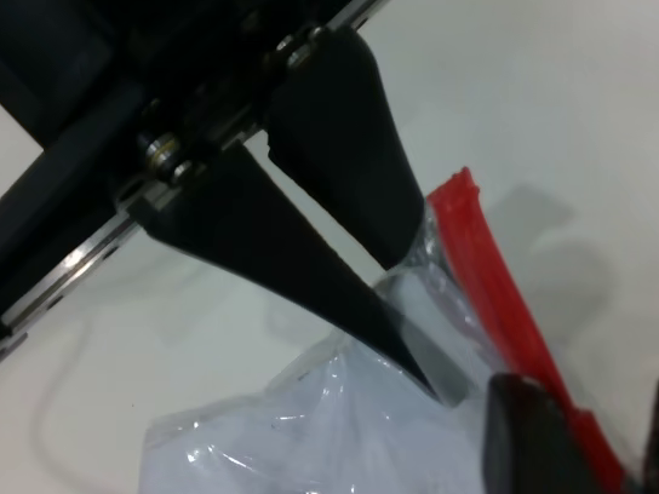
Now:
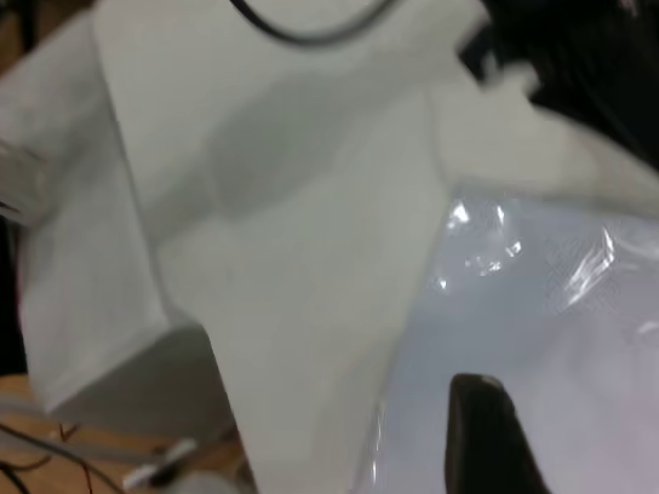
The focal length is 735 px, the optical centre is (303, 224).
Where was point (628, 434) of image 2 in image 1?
out of view
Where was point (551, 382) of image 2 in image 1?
out of view
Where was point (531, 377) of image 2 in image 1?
out of view
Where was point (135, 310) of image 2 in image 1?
out of view
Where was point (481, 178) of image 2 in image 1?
[175, 402]
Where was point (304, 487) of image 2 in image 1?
out of view
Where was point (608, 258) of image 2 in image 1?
out of view
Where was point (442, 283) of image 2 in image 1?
out of view
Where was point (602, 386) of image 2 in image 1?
out of view
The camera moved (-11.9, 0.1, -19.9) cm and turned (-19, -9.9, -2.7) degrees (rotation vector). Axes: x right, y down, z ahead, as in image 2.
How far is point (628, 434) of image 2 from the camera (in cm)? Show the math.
In image 1: out of view, so can't triangulate
Depth by eye: about 40.2 cm
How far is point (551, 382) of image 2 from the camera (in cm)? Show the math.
In image 1: out of view, so can't triangulate
Depth by eye: about 42.9 cm
